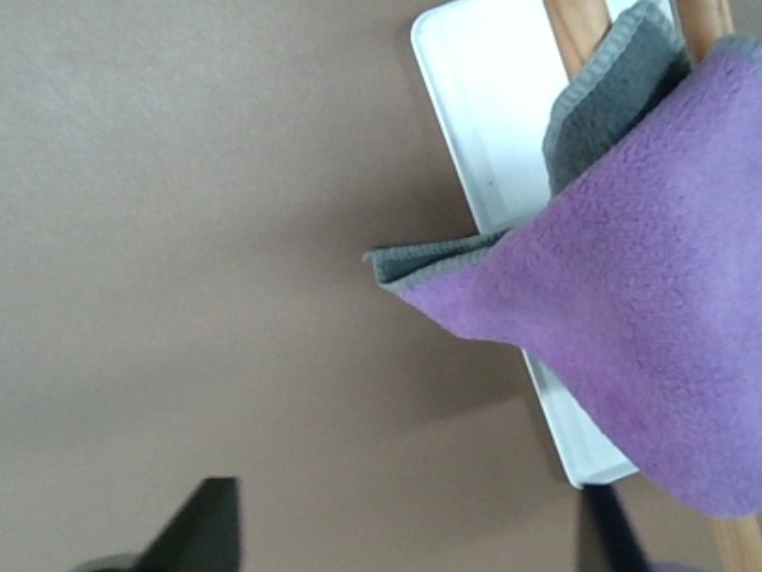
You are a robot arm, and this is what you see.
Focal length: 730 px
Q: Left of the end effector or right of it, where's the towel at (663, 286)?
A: Right for the towel at (663, 286).
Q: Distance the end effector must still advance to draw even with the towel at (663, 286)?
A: About 1.2 in, forward only.
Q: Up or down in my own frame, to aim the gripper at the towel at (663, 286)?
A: Shift up.
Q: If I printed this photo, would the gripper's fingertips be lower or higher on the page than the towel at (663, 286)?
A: The gripper's fingertips are lower in the photo.
